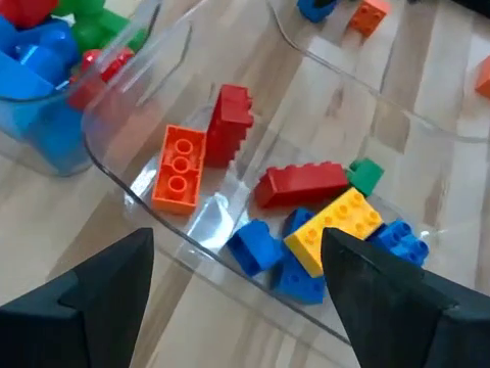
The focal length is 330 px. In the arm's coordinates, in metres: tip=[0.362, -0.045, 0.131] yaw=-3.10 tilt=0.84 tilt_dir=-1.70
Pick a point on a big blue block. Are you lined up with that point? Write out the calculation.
Big blue block: pixel (293, 282)
Where the gripper would land if it went straight down: (189, 303)
Offset right in the image: about 0.070 m
Offset up in the image: about 0.012 m
Image right, in the arm's axes = (cos(yaw), sin(yaw)) = (cos(-3.10), sin(-3.10)) = (-0.999, -0.042)
Image up, in the arm's axes = (-sin(yaw), cos(yaw)) = (0.042, -0.999)
Move = offset right * image right + offset up * image up = 0.070 * (-0.999, -0.042) + 0.012 * (0.042, -0.999) = (-0.069, -0.015) m
Goal = tip + move = (0.362, -0.045) + (-0.069, -0.015) = (0.293, -0.060) m
Length of the move = sqrt((-0.069)^2 + (-0.015)^2) = 0.071 m
Lined up (within 0.02 m)? 0.071 >= 0.02, so no
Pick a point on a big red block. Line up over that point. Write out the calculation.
Big red block: pixel (293, 185)
Where the gripper would land if it went straight down: (189, 303)
Offset right in the image: about 0.070 m
Offset up in the image: about 0.079 m
Image right, in the arm's axes = (cos(yaw), sin(yaw)) = (cos(-3.10), sin(-3.10)) = (-0.999, -0.042)
Image up, in the arm's axes = (-sin(yaw), cos(yaw)) = (0.042, -0.999)
Move = offset right * image right + offset up * image up = 0.070 * (-0.999, -0.042) + 0.079 * (0.042, -0.999) = (-0.067, -0.082) m
Goal = tip + move = (0.362, -0.045) + (-0.067, -0.082) = (0.295, -0.127) m
Length of the move = sqrt((-0.067)^2 + (-0.082)^2) = 0.106 m
Lined up already (within 0.02 m)? 0.106 >= 0.02, so no
